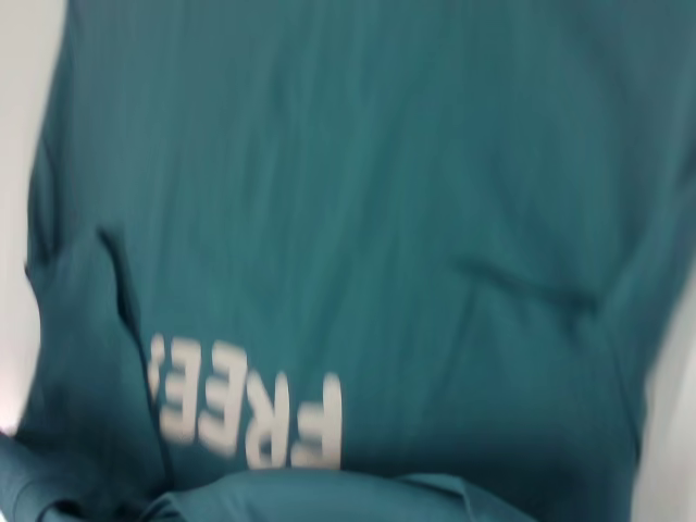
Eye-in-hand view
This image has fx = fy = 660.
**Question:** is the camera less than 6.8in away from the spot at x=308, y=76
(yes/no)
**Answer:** no

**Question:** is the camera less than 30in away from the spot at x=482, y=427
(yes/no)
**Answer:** yes

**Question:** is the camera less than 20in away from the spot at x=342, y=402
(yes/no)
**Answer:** yes

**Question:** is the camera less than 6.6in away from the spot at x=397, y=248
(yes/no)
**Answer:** no

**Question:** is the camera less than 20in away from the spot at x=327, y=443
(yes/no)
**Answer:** yes

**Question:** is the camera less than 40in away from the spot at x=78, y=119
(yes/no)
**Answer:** yes

